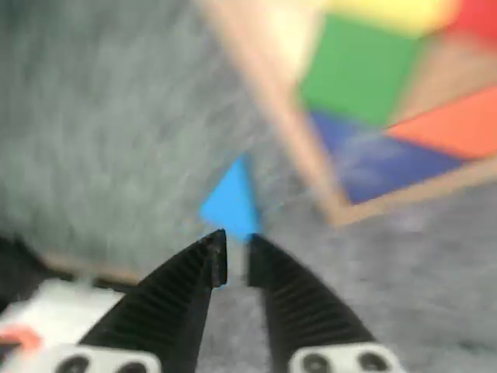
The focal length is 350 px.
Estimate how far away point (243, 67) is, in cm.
13.1
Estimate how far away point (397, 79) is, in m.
0.123
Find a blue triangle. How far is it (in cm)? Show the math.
Pixel: (375, 163)
Edges: (365, 201), (388, 136)
Apparent size = √((388 - 365)² + (201 - 136)²) = 69 px
Physical size ≈ 2.8 cm
Distance from the camera = focal length × physical size / apparent size = 350 × 2.8 / 69 = 14.2 cm
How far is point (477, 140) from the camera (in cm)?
13.1
